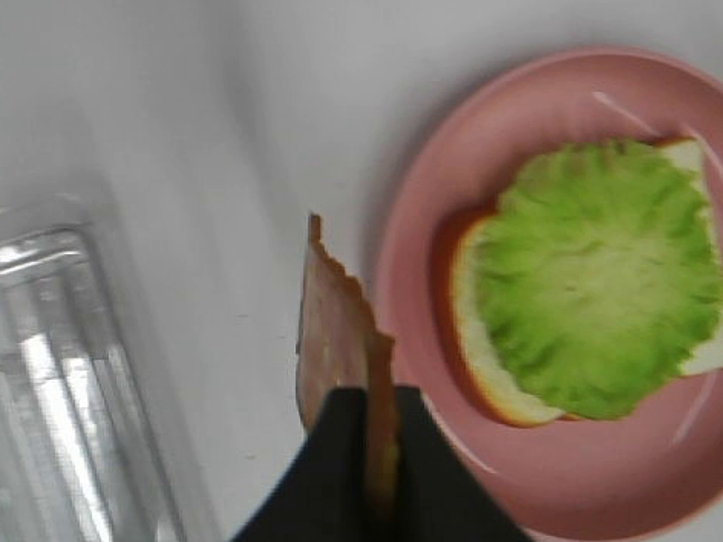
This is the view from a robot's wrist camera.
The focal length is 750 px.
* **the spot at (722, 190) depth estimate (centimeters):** 35.0
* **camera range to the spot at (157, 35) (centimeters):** 29.8
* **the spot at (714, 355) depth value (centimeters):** 33.7
